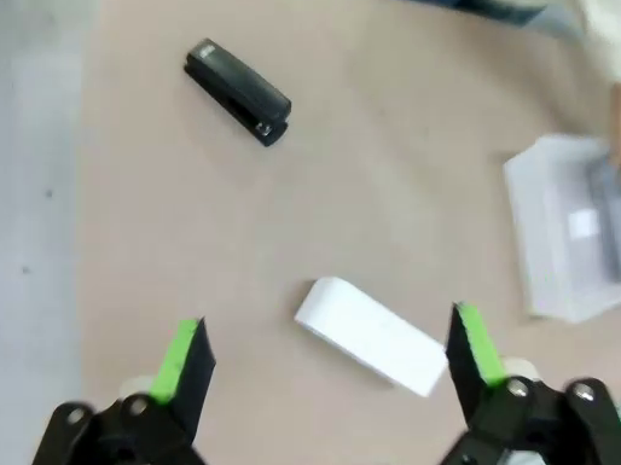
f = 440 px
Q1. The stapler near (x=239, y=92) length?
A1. 4.9 inches

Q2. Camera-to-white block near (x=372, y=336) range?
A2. 13.6 inches

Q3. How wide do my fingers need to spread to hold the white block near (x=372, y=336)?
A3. 2.0 inches

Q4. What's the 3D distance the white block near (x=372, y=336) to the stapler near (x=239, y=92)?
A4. 9.6 inches

